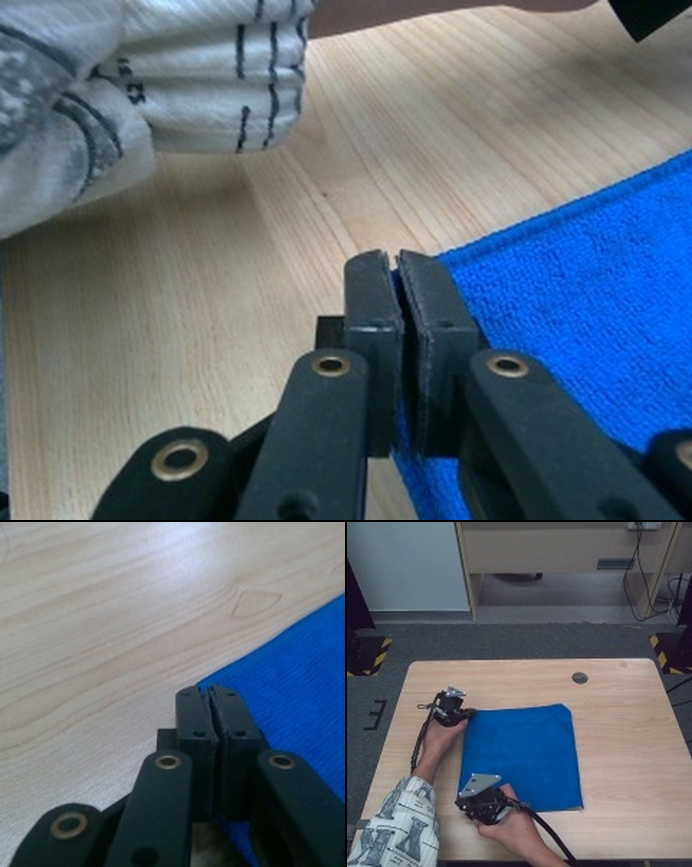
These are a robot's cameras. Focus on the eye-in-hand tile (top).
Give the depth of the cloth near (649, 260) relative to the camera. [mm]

That's 149 millimetres.

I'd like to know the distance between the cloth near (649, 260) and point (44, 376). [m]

It's about 0.196 metres.

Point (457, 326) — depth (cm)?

That's 7.6 centimetres.

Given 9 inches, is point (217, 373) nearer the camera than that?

yes

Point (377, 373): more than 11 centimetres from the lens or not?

no

